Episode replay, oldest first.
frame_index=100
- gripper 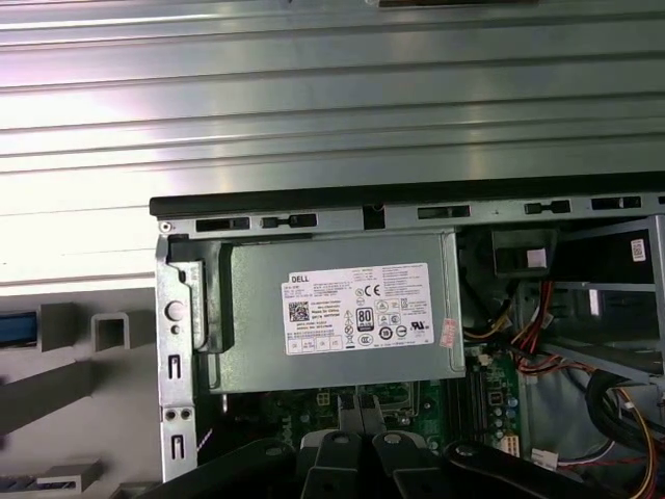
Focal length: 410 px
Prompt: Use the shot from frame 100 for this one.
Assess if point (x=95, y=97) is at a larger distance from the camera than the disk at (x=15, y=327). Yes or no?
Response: Yes

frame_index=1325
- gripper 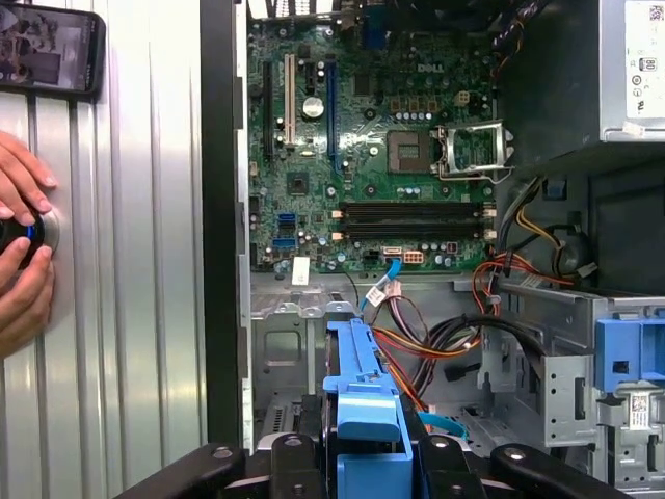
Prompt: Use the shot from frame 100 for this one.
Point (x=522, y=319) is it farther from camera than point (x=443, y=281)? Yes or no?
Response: Yes

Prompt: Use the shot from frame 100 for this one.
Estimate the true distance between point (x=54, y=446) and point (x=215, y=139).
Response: 30.5 cm

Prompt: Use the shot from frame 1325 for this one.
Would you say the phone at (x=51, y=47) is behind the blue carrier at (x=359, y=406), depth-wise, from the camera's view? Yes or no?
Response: Yes

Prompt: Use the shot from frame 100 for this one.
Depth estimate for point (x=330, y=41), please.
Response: 38.6 cm

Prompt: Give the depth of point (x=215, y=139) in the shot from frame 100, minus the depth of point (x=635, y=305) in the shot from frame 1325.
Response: 10.9 cm

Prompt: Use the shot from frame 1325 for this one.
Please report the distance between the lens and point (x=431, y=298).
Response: 42.3 cm

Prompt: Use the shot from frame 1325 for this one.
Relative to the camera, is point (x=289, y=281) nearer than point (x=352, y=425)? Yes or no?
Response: No

